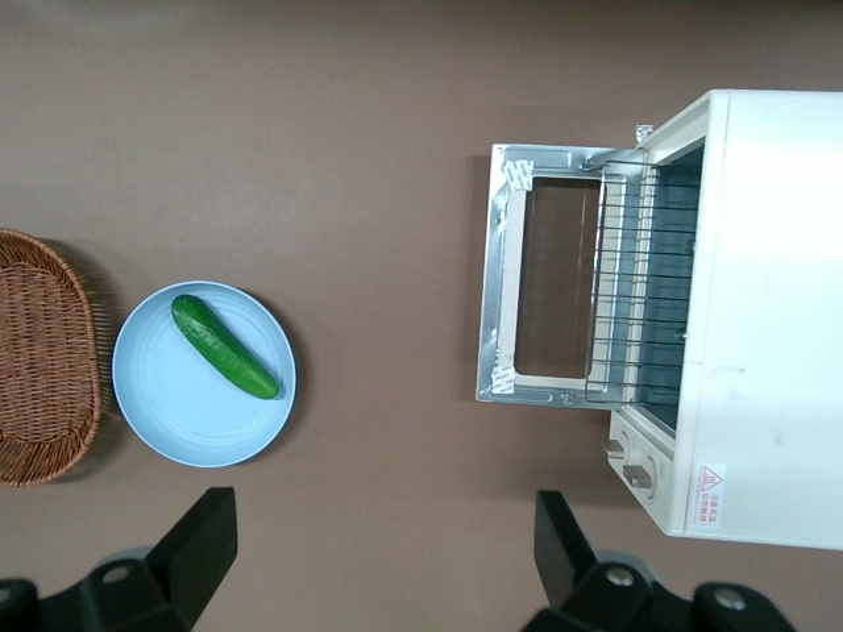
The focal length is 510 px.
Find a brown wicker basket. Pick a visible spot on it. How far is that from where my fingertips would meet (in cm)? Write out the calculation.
Where the fingertips would meet: pixel (395, 491), depth ≈ 15.5 cm
Brown wicker basket: pixel (50, 395), depth ≈ 64.0 cm
Ahead = object depth - fingertip depth = 64.0 - 15.5 = 48.5 cm
Right of the fingertips ≈ -47.0 cm
Down from the fingertips ≈ 4.7 cm
Distance = √(ahead² + right² + down²) = √(48.5² + (-47.0)² + 4.7²) = 67.7 cm
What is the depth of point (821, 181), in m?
0.382
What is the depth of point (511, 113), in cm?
59.1
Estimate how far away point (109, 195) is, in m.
0.619
